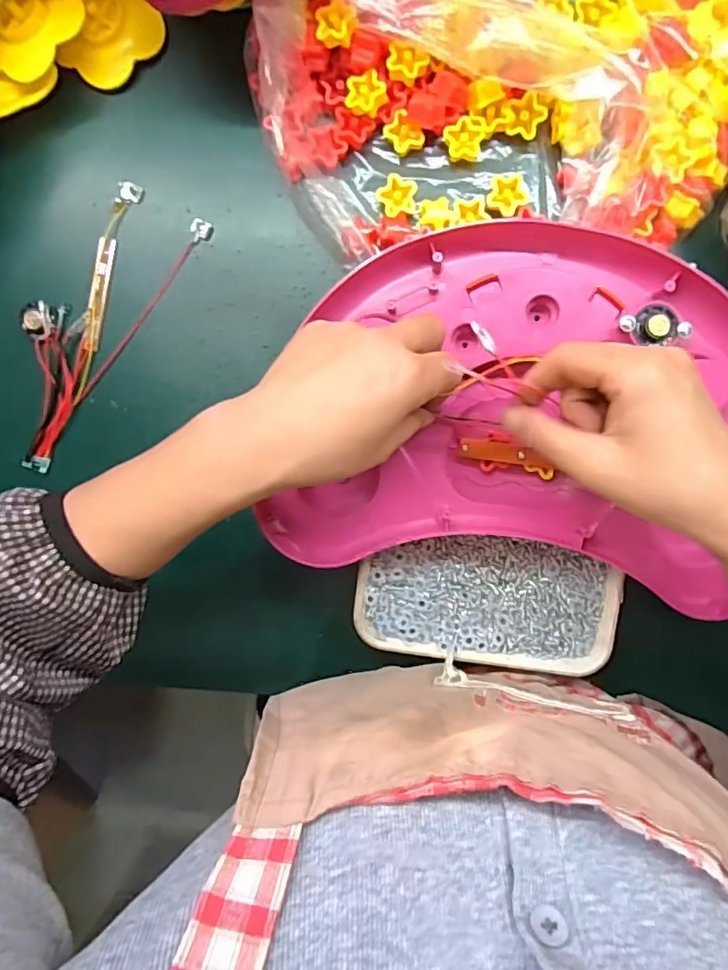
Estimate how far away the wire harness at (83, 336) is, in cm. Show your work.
Endpoints: (197, 218), (24, 467)
Physical size ≈ 21.3 cm
Size in the image = √((197 − 24)² + (467 − 218)²) = 303 px
Focal length ≈ 560 px
Distance = focal length × physical size / size in the image = 560 × 21.3 / 303 = 39.4 cm
